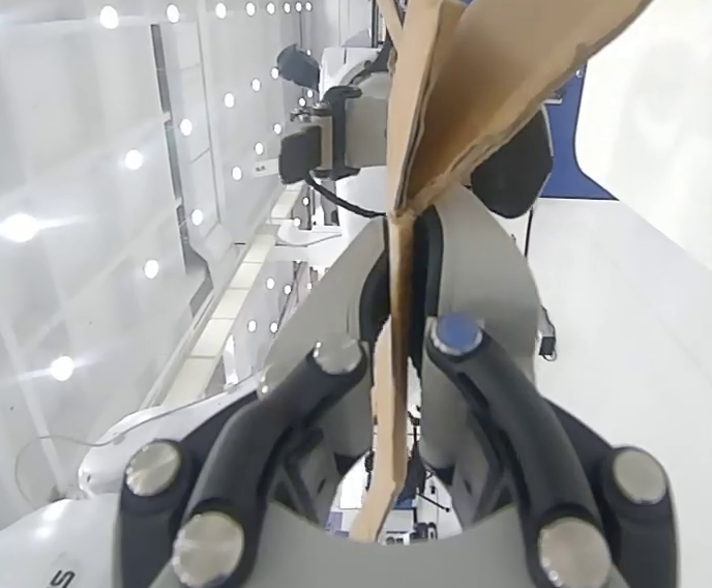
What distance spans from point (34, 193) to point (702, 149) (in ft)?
16.734

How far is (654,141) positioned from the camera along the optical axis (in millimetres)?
456

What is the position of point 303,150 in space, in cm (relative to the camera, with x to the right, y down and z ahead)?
(-2.2, -6.9, 23.7)

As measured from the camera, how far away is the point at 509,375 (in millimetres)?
79

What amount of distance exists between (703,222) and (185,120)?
22.278 feet

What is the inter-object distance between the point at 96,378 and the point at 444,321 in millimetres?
5735

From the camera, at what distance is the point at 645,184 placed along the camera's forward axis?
474 mm

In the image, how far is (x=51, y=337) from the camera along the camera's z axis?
464.5 cm

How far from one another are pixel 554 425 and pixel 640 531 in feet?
0.052

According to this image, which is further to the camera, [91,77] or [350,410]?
[91,77]

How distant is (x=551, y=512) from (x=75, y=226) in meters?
5.482

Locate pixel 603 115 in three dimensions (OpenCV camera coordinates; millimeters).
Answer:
(305, -212, 560)

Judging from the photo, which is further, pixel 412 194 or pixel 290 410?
pixel 412 194

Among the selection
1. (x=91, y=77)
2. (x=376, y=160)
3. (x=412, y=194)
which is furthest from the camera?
(x=91, y=77)

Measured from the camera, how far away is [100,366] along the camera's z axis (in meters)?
5.203

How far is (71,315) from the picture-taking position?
15.887 feet

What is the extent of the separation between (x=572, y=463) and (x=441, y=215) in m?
0.054

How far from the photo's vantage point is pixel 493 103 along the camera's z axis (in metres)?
0.095

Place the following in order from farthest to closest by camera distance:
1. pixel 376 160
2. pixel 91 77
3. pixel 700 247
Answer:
1. pixel 91 77
2. pixel 700 247
3. pixel 376 160

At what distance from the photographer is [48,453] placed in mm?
4655

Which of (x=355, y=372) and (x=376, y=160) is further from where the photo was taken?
(x=376, y=160)

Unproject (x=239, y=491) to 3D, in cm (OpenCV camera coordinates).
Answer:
(-1.4, 2.6, 6.9)

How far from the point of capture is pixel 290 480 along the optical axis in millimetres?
78
